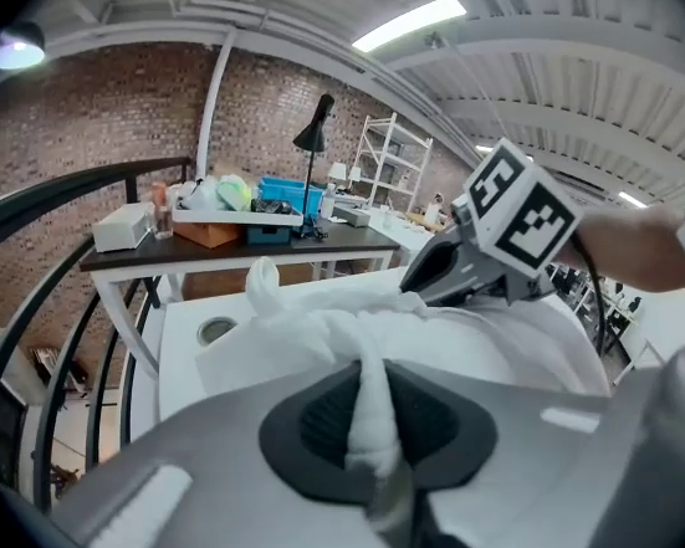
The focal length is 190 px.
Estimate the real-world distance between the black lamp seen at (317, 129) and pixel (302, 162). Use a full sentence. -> From the black lamp seen at (317, 129) to pixel (302, 162) it is 217 centimetres.
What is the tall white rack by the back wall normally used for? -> It is normally used for storing things on its shelves.
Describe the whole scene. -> A gripper holds part of a white cloth over a white table, and a second gripper with black-and-white markers reaches in from the right, with a person's arm behind it. Behind them is a dark-topped table with a tray, bins and a black lamp, in a room with brick walls and a white ceiling. A black railing curves along the left side.
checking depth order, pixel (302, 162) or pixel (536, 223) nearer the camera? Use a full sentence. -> Of the two, pixel (302, 162) and pixel (536, 223), the one nearest the camera is pixel (536, 223).
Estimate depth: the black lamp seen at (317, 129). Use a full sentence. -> Seen from the camera, the black lamp seen at (317, 129) lies at a depth of 58 centimetres.
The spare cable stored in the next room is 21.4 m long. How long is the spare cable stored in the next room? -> 21.4 m
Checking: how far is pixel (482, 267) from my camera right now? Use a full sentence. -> The camera is separated from pixel (482, 267) by 13 centimetres.
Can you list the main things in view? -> In view are a white cloth, two grippers, a person's arm, a white table, a dark-topped table with a tray and bins, a black lamp, a white shelving rack, a black railing and ceiling lights.
